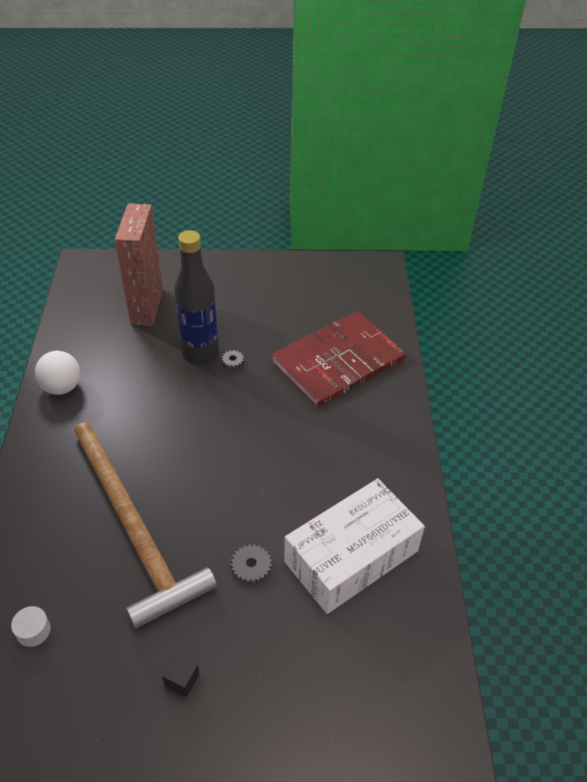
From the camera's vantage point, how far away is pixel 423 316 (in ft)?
7.728

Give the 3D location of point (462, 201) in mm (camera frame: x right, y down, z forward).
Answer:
(534, -597, 2430)

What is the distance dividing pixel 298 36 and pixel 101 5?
2.016 meters

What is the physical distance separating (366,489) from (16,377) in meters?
1.444

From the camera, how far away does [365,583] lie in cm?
97.4

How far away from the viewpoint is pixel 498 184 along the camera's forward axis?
2851mm

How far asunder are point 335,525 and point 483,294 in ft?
5.339

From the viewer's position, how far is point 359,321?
1.299 metres

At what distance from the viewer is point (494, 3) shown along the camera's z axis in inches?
78.11

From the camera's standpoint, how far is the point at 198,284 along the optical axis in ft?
3.714

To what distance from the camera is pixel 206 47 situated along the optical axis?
3.565 m

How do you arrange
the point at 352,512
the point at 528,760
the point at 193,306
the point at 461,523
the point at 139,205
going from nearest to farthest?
the point at 352,512, the point at 193,306, the point at 139,205, the point at 528,760, the point at 461,523

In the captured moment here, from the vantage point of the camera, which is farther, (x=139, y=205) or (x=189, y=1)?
(x=189, y=1)

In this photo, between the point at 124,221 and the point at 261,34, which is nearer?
the point at 124,221

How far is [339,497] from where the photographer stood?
1077 millimetres

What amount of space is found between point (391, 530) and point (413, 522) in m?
0.031

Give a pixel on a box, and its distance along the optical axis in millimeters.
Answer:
(352,544), 955 millimeters

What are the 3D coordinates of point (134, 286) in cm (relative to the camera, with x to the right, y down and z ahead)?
(-25.6, -16.8, 124.1)
